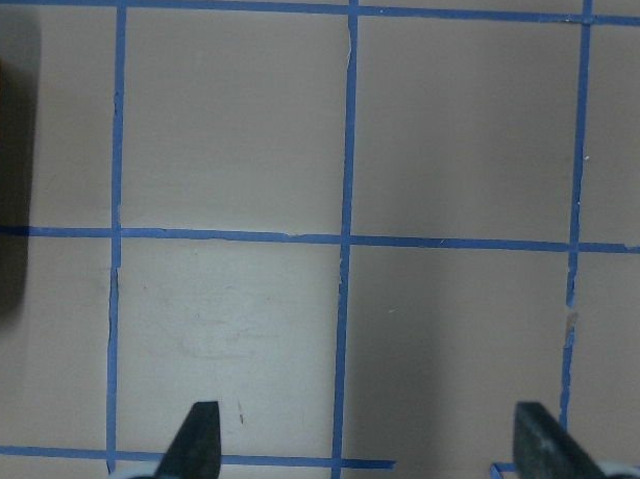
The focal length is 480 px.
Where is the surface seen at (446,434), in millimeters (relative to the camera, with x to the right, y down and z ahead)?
(135, 209, 515)

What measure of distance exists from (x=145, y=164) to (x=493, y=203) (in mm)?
367

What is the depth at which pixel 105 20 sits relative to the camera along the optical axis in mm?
503

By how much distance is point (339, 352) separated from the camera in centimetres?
51.3

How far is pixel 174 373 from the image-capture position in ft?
1.688

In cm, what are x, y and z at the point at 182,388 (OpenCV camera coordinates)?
(-14.5, 15.9, 51.5)

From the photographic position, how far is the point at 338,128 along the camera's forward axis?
50.5 centimetres

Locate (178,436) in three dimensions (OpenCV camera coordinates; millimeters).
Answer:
(-36, 51, 124)

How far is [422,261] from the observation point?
0.509m

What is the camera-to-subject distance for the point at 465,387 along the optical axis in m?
0.513

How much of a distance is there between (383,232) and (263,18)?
25.5 cm

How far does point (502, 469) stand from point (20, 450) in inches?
20.37

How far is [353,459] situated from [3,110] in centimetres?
52.1

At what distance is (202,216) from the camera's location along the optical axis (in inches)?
20.04

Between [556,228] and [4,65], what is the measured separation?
0.602 meters

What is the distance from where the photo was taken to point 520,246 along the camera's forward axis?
20.01 inches

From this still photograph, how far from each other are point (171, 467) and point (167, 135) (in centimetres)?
44.4

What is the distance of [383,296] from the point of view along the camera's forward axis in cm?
51.1
